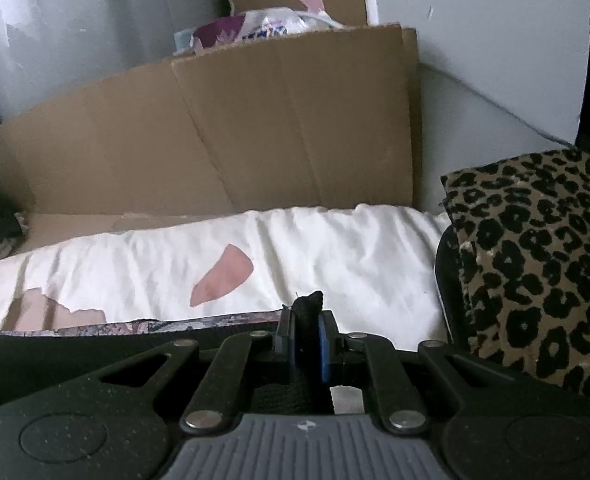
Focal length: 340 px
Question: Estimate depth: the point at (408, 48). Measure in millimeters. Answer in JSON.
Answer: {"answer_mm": 259}

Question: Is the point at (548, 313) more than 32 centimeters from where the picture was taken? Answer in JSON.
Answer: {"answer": false}

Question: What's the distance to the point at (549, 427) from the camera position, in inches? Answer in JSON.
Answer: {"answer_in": 1.7}

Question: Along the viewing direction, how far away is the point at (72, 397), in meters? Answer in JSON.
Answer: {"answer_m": 0.054}

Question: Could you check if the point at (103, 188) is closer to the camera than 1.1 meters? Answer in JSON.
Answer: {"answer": true}

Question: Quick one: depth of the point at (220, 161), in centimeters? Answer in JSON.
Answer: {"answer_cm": 39.5}

